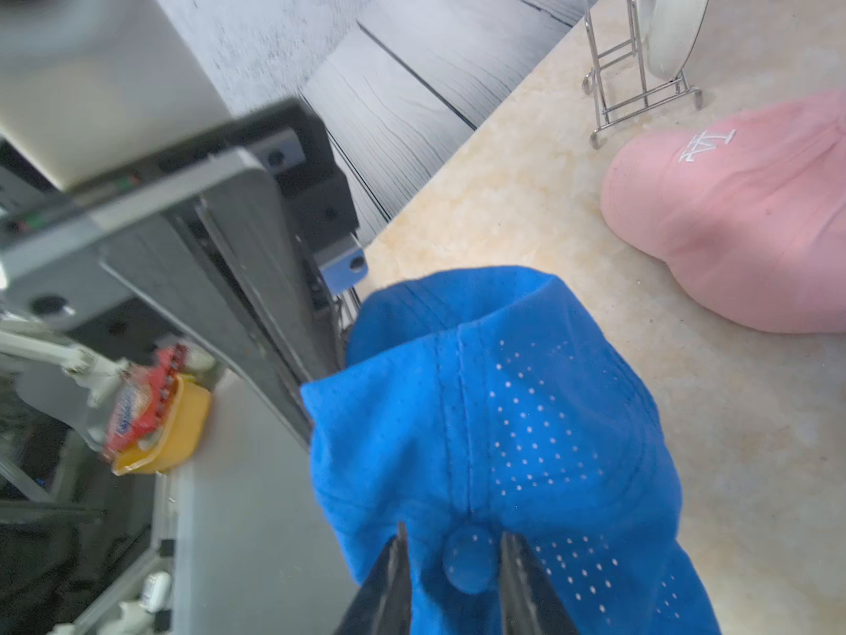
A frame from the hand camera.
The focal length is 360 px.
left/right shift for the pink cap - Right by 23.0 cm
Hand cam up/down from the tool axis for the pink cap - Up
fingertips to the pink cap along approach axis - 21.2 cm
